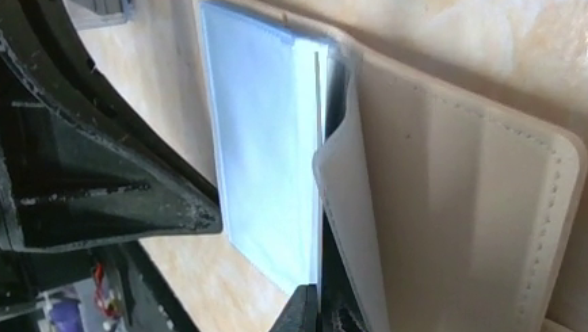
How far back from the lens is pixel (351, 157)? Report lengths in millimetres. Use a full sentence. -> The camera is separated from pixel (351, 157) by 138 mm.
How far back from the lens is pixel (99, 270)? Report lengths in millimetres. Use a full sentence. -> The camera is separated from pixel (99, 270) by 560 mm.
How far back from the lens is pixel (49, 263)? Report lengths in millimetres. Use a full sentence. -> The camera is separated from pixel (49, 263) by 557 mm.
How far back from the lens is pixel (259, 217)? Report lengths in millimetres. Use a full sentence. -> The camera is separated from pixel (259, 217) by 206 mm.
How far back from the lens is pixel (488, 133)? Report lengths in millimetres. Use a full sentence. -> The camera is separated from pixel (488, 133) by 114 mm.
How far back from the lens is pixel (67, 87)? Report lengths in millimetres. Use a full sentence. -> The camera is separated from pixel (67, 87) by 224 mm.
Could you estimate how far pixel (6, 220) is from the camera? Report lengths in millimetres. Use a full sentence. -> In camera coordinates, pixel (6, 220) has a depth of 235 mm.
how far apart pixel (351, 157) and pixel (6, 220)
Report lengths in millimetres. Tell me briefly. -> Straight-line distance, pixel (351, 157) to pixel (6, 220): 160 mm.
